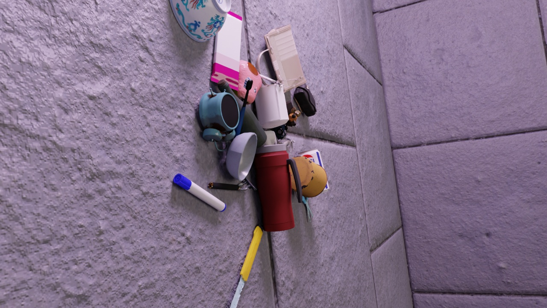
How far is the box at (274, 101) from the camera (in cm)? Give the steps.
Edge pixels: (261, 74), (270, 128)
True size across the line of sight ~ 13.8 cm
Size in pixels = sqrt((270 - 261)**2 + (128 - 74)**2) = 55 px
Focal length ~ 390 px
Depth = focal length * true size / size in pixels = 390 * 13.8 / 55 = 97.9 cm
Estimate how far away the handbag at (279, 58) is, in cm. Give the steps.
Edge pixels: (269, 31), (286, 91)
True size across the line of sight ~ 17.7 cm
Size in pixels = sqrt((286 - 269)**2 + (91 - 31)**2) = 62 px
Depth = focal length * true size / size in pixels = 390 * 17.7 / 62 = 111.3 cm
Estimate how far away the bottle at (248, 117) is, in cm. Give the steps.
Edge pixels: (223, 79), (261, 146)
True size across the line of sight ~ 16.9 cm
Size in pixels = sqrt((261 - 223)**2 + (146 - 79)**2) = 77 px
Depth = focal length * true size / size in pixels = 390 * 16.9 / 77 = 85.6 cm
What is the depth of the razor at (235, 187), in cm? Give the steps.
Edge pixels: (207, 187), (256, 187)
True size across the line of sight ~ 10.2 cm
Size in pixels = 256 - 207 = 49 px
Depth = focal length * true size / size in pixels = 390 * 10.2 / 49 = 81.2 cm
